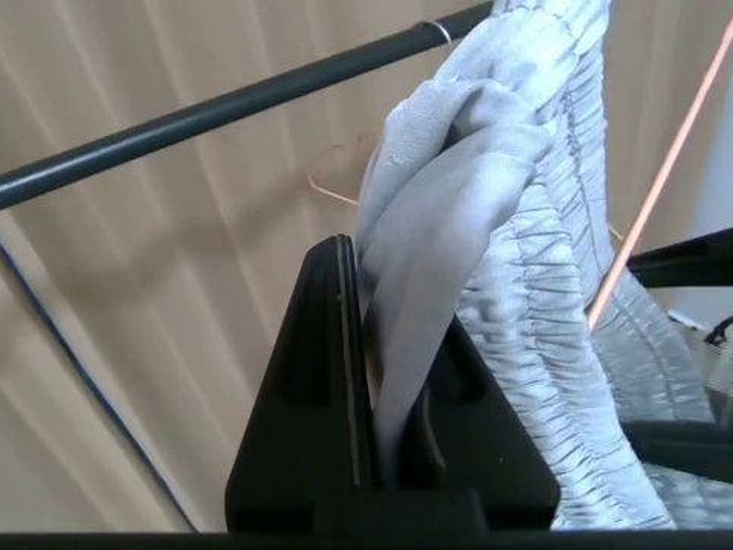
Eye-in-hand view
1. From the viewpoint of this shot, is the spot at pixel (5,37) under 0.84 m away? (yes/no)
Yes
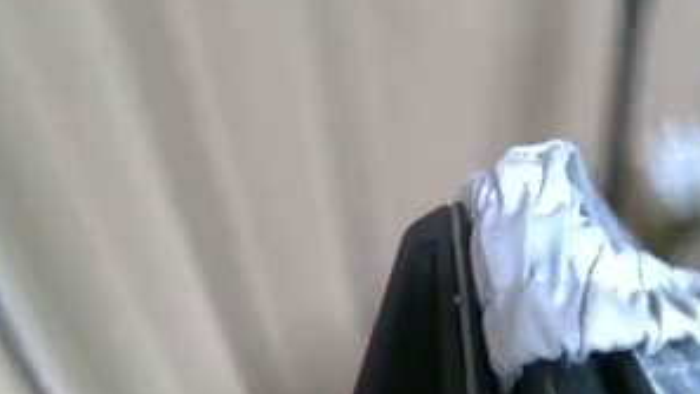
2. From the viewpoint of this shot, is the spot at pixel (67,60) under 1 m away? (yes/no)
Yes
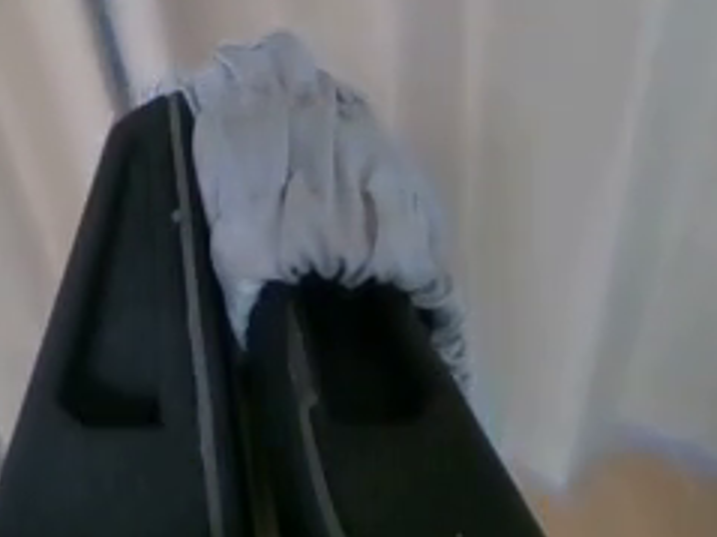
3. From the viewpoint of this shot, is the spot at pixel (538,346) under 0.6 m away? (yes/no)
No
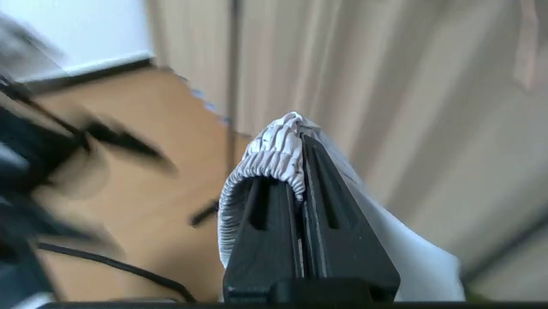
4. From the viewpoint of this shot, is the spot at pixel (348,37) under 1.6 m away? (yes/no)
Yes
